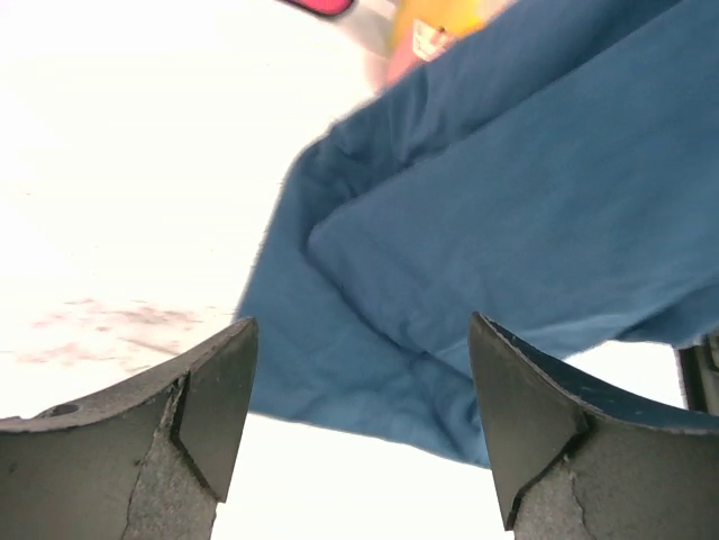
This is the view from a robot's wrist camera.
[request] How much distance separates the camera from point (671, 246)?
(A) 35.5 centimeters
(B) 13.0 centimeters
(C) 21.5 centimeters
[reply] C
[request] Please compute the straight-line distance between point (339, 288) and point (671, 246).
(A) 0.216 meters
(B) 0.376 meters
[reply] A
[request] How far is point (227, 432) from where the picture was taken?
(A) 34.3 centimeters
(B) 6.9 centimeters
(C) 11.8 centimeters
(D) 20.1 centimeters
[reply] C
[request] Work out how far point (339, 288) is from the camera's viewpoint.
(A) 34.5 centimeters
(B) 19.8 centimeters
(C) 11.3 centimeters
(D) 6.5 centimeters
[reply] A
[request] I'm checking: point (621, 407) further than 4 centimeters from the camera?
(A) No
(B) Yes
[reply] B
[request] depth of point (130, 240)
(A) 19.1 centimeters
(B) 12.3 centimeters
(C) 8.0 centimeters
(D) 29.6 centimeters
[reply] D
